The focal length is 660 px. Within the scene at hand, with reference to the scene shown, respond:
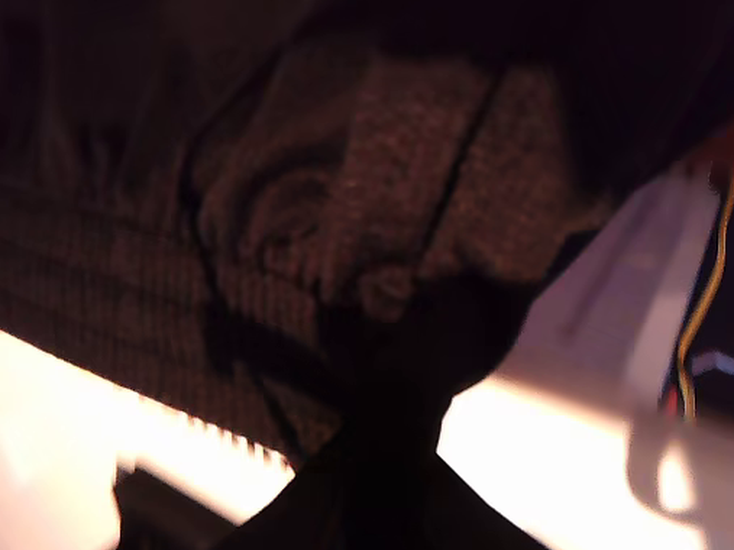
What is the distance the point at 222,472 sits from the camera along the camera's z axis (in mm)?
306

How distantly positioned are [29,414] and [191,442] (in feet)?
0.53

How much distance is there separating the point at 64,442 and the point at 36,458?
5.7 cm

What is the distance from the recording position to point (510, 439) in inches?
8.76

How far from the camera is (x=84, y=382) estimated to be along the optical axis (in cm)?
34.9

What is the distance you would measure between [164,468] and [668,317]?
0.26 m

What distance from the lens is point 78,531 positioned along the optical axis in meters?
0.46

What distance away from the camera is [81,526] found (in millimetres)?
448

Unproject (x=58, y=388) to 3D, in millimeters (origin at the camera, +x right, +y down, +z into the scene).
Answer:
(-174, 64, 370)

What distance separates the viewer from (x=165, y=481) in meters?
0.34

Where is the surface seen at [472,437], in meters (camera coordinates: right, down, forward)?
(0.037, 0.058, 0.231)

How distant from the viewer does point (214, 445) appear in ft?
0.98

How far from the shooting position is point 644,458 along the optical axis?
0.651 feet

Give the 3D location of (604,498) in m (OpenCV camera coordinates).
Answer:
(0.077, 0.072, 0.211)

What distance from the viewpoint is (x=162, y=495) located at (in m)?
0.33
